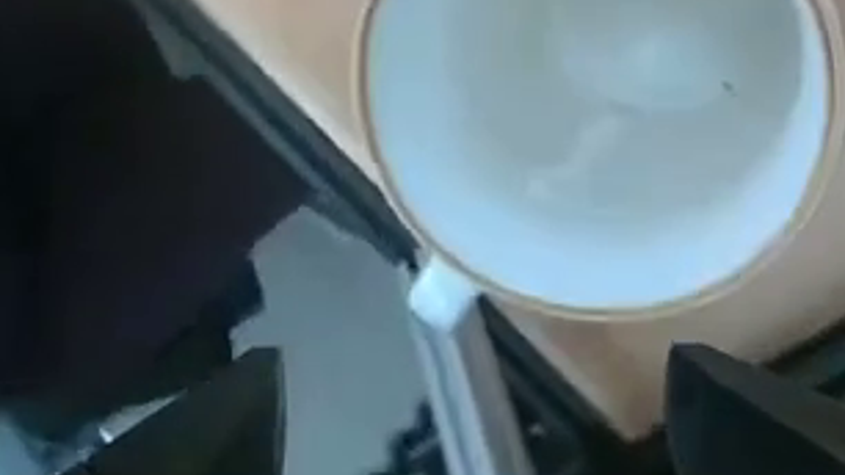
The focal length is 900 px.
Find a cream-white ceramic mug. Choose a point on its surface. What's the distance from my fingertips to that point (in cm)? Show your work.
Where the fingertips would meet: pixel (476, 374), depth ≈ 10.9 cm
Cream-white ceramic mug: pixel (603, 62), depth ≈ 28.2 cm
Ahead = object depth - fingertip depth = 28.2 - 10.9 = 17.3 cm
Right of the fingertips ≈ 5.7 cm
Down from the fingertips ≈ -6.9 cm
Straight-line distance = √(ahead² + right² + down²) = √(17.3² + 5.7² + (-6.9)²) = 19.5 cm
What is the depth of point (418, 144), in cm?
19.9
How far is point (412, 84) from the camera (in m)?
0.197
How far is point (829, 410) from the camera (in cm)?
8.4
